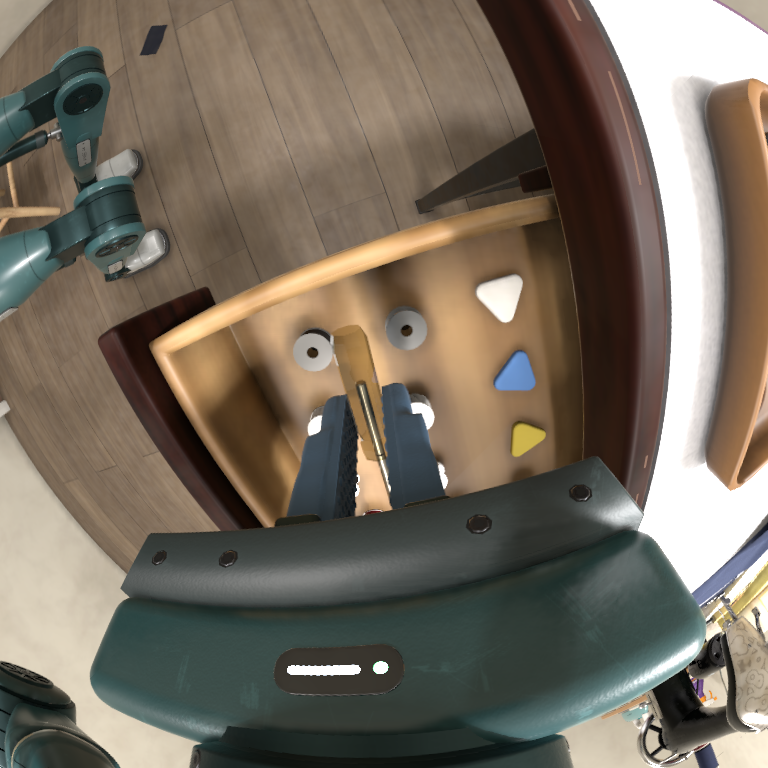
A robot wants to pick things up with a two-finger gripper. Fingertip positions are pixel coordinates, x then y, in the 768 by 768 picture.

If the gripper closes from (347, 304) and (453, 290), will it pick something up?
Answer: No

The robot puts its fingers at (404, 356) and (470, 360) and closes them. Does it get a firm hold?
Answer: No

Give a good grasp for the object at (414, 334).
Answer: [[366, 341], [443, 312]]

